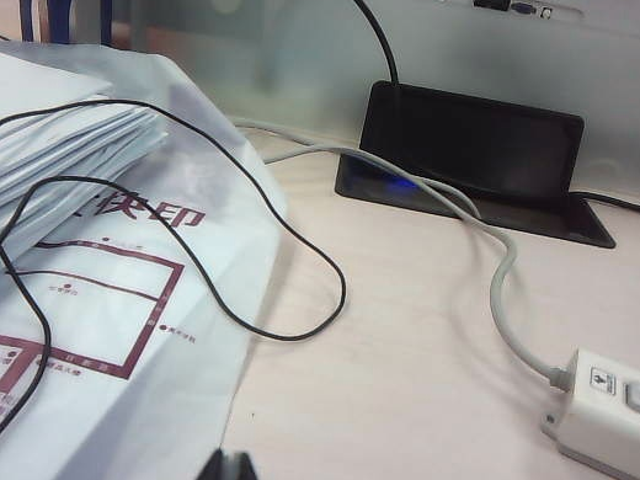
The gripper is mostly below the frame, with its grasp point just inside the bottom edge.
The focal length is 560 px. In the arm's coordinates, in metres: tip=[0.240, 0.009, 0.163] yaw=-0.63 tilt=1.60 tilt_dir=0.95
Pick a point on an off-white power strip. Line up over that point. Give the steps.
Off-white power strip: at (609, 426)
Going straight down, the gripper lands: below the picture
Error right in the picture ≈ 0.180 m
Error up in the picture ≈ 0.136 m
Picture right, in the arm's axes = (cos(yaw), sin(yaw)) = (cos(-0.63), sin(-0.63)) = (0.808, -0.589)
Picture up, in the arm's axes = (-sin(yaw), cos(yaw)) = (0.589, 0.808)
Move = error right × picture right + error up × picture up = 0.180 × (0.808, -0.589) + 0.136 × (0.589, 0.808) = (0.226, 0.004) m
New position = tip + move = (0.240, 0.009) + (0.226, 0.004) = (0.466, 0.013) m
Distance to move = √(0.226² + 0.004²) = 0.226 m
Lined up to begin with (within 0.02 m)? 0.226 ≥ 0.02, so no
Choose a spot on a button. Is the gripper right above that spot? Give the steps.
Button: at (639, 396)
Going straight down, the gripper lands: below the picture
Error right in the picture ≈ 0.202 m
Error up in the picture ≈ 0.154 m
Picture right, in the arm's axes = (cos(yaw), sin(yaw)) = (cos(-0.63), sin(-0.63)) = (0.808, -0.589)
Picture up, in the arm's axes = (-sin(yaw), cos(yaw)) = (0.589, 0.808)
Move = error right × picture right + error up × picture up = 0.202 × (0.808, -0.589) + 0.154 × (0.589, 0.808) = (0.254, 0.005) m
New position = tip + move = (0.240, 0.009) + (0.254, 0.005) = (0.494, 0.014) m
Distance to move = √(0.254² + 0.005²) = 0.254 m
Lined up (within 0.02 m)? 0.254 ≥ 0.02, so no
